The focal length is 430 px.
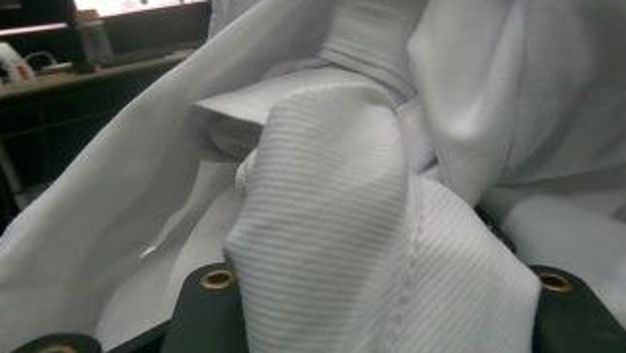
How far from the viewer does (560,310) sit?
0.228 ft

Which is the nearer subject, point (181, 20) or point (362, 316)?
point (362, 316)

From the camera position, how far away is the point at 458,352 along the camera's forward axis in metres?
0.060

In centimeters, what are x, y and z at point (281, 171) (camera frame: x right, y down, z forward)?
(-0.5, -0.1, 6.6)

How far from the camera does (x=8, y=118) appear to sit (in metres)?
1.387

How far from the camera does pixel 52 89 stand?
3.388ft

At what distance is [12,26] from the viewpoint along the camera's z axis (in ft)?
4.037

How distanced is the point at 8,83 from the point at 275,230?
128.1 cm

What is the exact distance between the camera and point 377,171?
0.068 metres

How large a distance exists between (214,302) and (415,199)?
0.130 feet

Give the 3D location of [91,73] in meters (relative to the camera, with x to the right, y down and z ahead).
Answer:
(-0.629, -0.292, 1.214)

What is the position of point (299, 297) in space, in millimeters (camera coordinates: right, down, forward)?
(-2, 18, 63)

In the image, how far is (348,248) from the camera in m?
0.065

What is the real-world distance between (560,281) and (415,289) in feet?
0.117

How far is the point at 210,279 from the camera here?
0.085 meters

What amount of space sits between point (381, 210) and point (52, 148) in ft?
5.682

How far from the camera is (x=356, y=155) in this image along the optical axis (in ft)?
0.226

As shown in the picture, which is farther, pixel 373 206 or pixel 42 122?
pixel 42 122

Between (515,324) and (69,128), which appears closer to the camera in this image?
(515,324)

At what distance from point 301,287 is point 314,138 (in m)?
0.023
